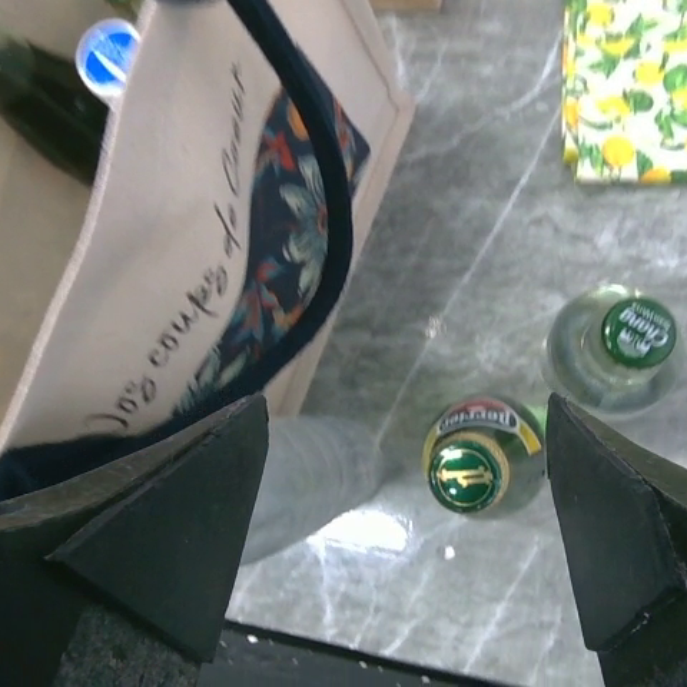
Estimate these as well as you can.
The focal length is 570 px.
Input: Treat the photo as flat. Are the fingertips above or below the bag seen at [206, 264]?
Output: Below.
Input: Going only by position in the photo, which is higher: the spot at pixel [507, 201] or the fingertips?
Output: The spot at pixel [507, 201].
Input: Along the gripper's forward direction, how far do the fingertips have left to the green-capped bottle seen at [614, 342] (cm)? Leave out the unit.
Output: 5.1
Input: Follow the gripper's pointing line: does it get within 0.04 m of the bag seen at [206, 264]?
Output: No.
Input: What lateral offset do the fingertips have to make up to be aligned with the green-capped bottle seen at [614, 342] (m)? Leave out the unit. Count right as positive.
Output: 0.075
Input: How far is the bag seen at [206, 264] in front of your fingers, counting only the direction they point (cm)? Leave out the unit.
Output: 8.4
